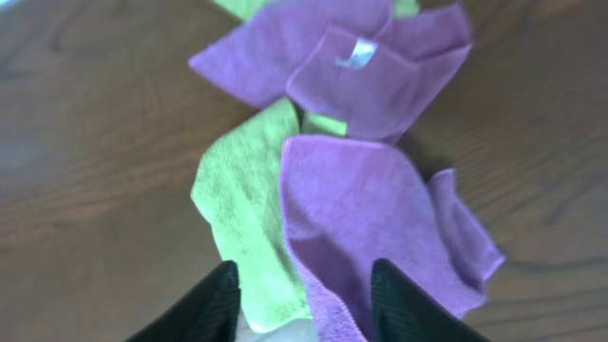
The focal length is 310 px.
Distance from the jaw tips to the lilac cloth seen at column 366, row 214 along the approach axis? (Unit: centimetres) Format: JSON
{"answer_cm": 15.1}
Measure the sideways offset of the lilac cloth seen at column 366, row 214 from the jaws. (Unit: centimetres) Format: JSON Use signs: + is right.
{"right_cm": 5.4}
